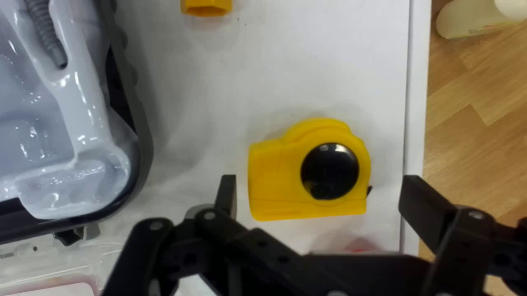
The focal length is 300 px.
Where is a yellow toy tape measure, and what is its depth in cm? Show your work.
Location: (308, 165)
Opposite edges: (247, 172), (370, 163)
Size in the image = sqrt((370 - 247)^2 + (172 - 163)^2) = 123 px
Actual size ≈ 6.1 cm
Depth = focal length * actual size / size in the image = 300 * 6.1 / 123 = 14.9 cm
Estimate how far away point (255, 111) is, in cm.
18.1
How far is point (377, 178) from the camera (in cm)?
18.2
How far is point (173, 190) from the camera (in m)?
0.192
